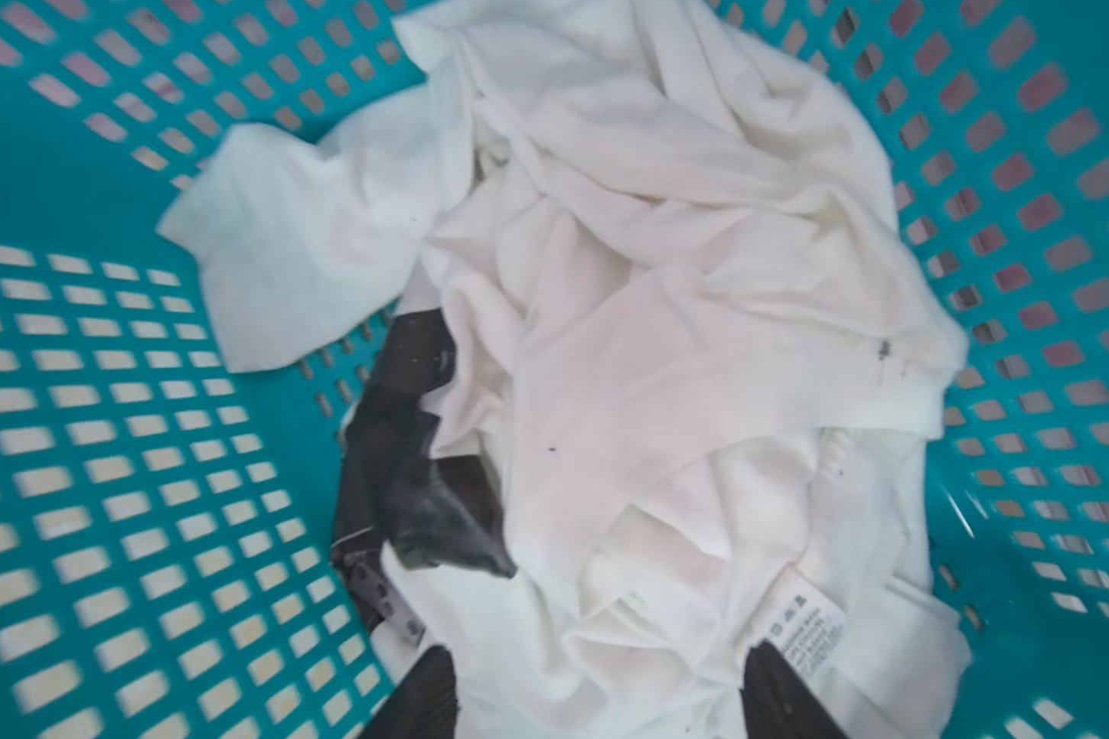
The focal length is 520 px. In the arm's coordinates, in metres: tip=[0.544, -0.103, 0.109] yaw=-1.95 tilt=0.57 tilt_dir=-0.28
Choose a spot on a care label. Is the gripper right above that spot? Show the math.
Care label: pixel (800, 617)
Spot straight below the gripper: (599, 594)
Gap right in the picture ≈ 0.055 m
Gap up in the picture ≈ -0.005 m
Picture right, in the arm's axes = (cos(yaw), sin(yaw)) = (cos(-1.95), sin(-1.95)) = (-0.370, -0.929)
Picture up, in the arm's axes = (-sin(yaw), cos(yaw)) = (0.929, -0.370)
Move = gap right × picture right + gap up × picture up = 0.055 × (-0.370, -0.929) + (-0.005) × (0.929, -0.370) = (-0.025, -0.049) m
Target = tip + move = (0.544, -0.103) + (-0.025, -0.049) = (0.519, -0.152) m
Distance to move = √((-0.025)² + (-0.049)²) = 0.055 m
Lined up (within 0.02 m)? 0.055 ≥ 0.02, so no
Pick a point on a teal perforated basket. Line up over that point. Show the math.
Teal perforated basket: pixel (122, 675)
Spot straight below the gripper: (599, 594)
Gap right in the picture ≈ -0.105 m
Gap up in the picture ≈ -0.009 m
Picture right, in the arm's axes = (cos(yaw), sin(yaw)) = (cos(-1.95), sin(-1.95)) = (-0.370, -0.929)
Picture up, in the arm's axes = (-sin(yaw), cos(yaw)) = (0.929, -0.370)
Move = gap right × picture right + gap up × picture up = -0.105 × (-0.370, -0.929) + (-0.009) × (0.929, -0.370) = (0.030, 0.101) m
Target = tip + move = (0.544, -0.103) + (0.030, 0.101) = (0.574, -0.002) m
Distance to move = √(0.030² + 0.101²) = 0.105 m
Lined up already (within 0.02 m)? 0.105 ≥ 0.02, so no
